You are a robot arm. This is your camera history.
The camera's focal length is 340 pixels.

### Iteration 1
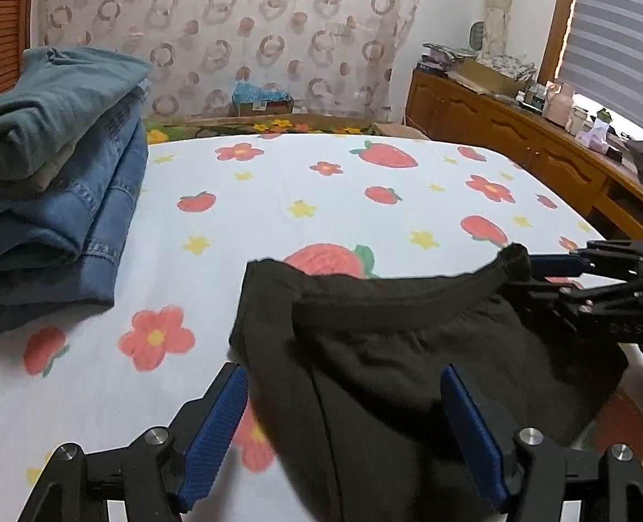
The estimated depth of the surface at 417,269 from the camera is 24.3 cm.
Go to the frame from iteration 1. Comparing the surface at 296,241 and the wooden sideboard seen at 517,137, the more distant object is the wooden sideboard seen at 517,137.

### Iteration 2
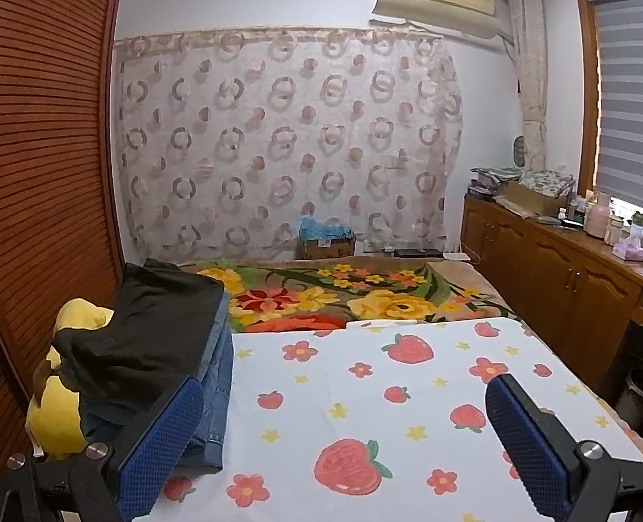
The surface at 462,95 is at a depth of 199.8 cm.
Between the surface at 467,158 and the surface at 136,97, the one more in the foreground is the surface at 136,97.
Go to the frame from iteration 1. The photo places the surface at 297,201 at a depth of 29.8 cm.
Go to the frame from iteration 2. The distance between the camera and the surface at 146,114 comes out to 182.8 cm.
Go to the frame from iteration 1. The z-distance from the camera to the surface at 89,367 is 14.7 cm.
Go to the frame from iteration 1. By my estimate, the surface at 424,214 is 30.6 cm from the camera.
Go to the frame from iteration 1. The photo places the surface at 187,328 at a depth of 17.8 cm.
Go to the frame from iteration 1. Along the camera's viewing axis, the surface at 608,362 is 16.3 cm out.
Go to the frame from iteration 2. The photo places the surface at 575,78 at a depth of 146.2 cm.
